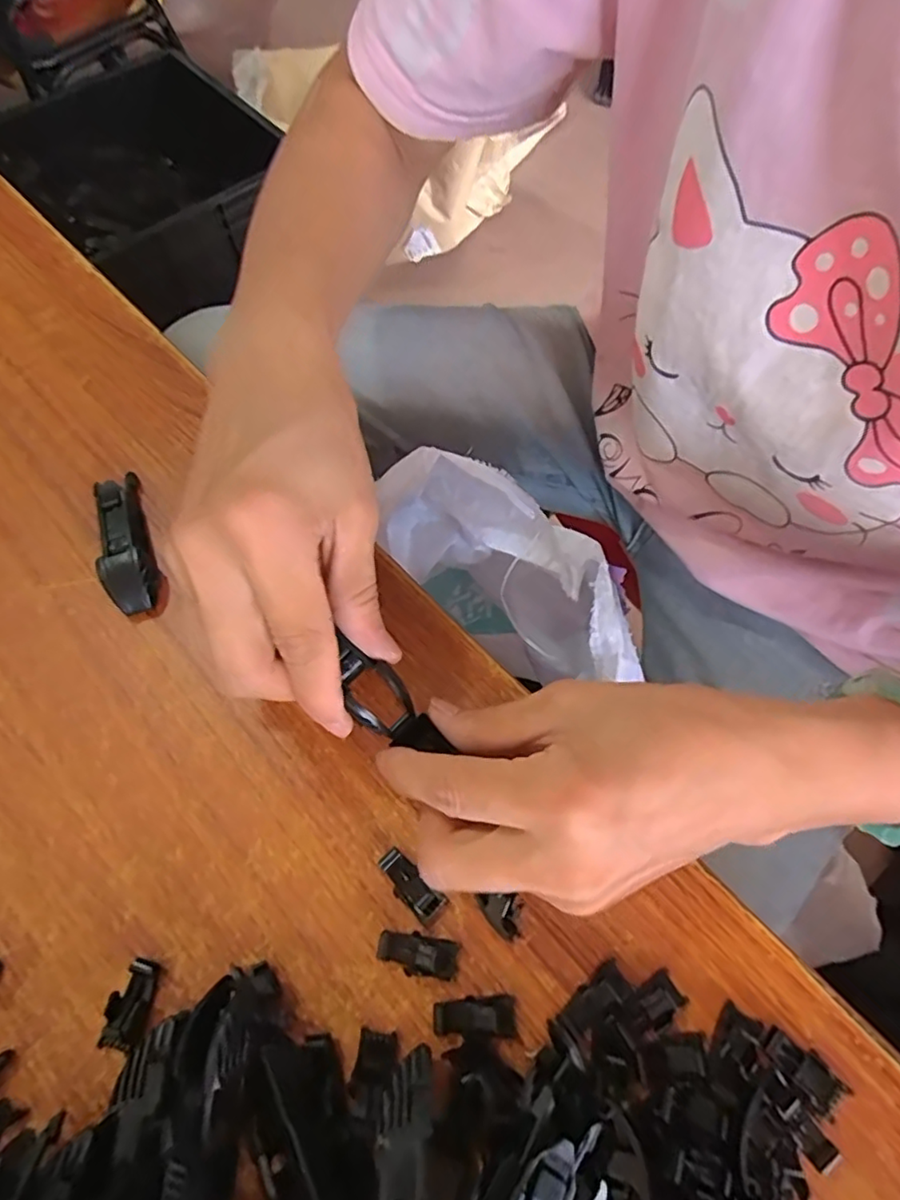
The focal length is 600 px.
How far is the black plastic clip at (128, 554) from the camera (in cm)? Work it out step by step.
Opposite edges: (107, 480), (139, 616)
Actual size ≈ 6.2 cm
Size in the image = sqrt((139 - 107)^2 + (616 - 480)^2) = 140 px
Distance from the camera = focal length * actual size / size in the image = 600 * 6.2 / 140 = 26.6 cm
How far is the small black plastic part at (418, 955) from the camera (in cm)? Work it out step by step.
Opposite edges: (376, 949), (459, 960)
Actual size ≈ 2.8 cm
Size in the image = sqrt((459 - 376)^2 + (960 - 949)^2) = 84 px
Distance from the camera = focal length * actual size / size in the image = 600 * 2.8 / 84 = 20.0 cm
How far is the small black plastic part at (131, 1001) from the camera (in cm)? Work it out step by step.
Opposite edges: (144, 957), (117, 1051)
Actual size ≈ 3.2 cm
Size in the image = sqrt((144 - 117)^2 + (1051 - 957)^2) = 98 px
Distance from the camera = focal length * actual size / size in the image = 600 * 3.2 / 98 = 19.6 cm
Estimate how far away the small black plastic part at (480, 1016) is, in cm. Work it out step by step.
Opposite edges: (432, 1016), (516, 1016)
Actual size ≈ 2.7 cm
Size in the image = 516 - 432 = 84 px
Distance from the camera = focal length * actual size / size in the image = 600 * 2.7 / 84 = 19.3 cm
